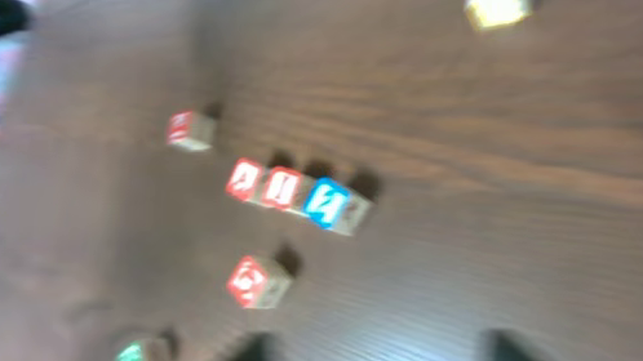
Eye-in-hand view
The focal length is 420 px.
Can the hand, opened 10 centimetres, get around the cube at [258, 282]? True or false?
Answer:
true
